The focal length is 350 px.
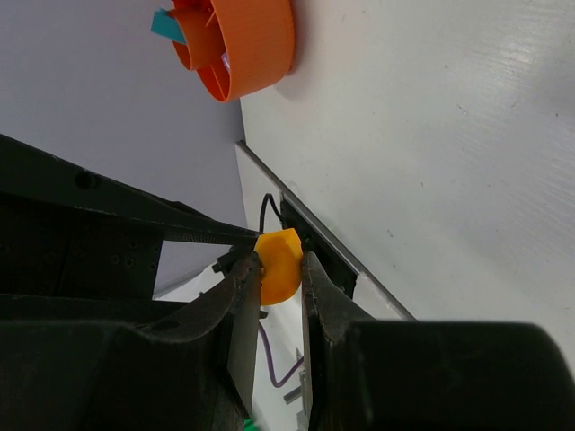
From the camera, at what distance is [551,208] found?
0.702 feet

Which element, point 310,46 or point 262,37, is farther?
point 310,46

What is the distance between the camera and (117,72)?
0.546 m

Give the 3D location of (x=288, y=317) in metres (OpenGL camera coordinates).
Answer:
(-0.001, -0.023, -0.079)

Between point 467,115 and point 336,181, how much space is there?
206mm

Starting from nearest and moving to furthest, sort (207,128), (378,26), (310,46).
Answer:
(378,26) → (310,46) → (207,128)

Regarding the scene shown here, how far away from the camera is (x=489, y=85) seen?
0.220 metres

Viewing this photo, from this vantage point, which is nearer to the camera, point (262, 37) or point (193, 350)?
point (193, 350)

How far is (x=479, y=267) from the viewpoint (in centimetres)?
28.2

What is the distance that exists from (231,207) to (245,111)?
26.3cm

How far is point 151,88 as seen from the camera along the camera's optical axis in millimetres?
584

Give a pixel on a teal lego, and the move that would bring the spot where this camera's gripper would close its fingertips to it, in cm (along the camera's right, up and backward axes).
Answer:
[163, 22], offset (-12.6, 21.0, -20.1)

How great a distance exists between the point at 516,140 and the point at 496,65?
47 mm

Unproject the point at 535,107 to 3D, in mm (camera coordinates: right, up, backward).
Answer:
(138, 61, -200)

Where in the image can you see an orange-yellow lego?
(280, 265)

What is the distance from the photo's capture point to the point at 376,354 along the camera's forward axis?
0.104ft

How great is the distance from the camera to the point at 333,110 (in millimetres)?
382

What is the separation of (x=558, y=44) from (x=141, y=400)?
9.25 inches

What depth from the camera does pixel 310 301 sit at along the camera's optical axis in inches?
3.55

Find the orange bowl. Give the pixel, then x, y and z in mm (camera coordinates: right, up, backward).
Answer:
(257, 45), at (-37, 168, -351)
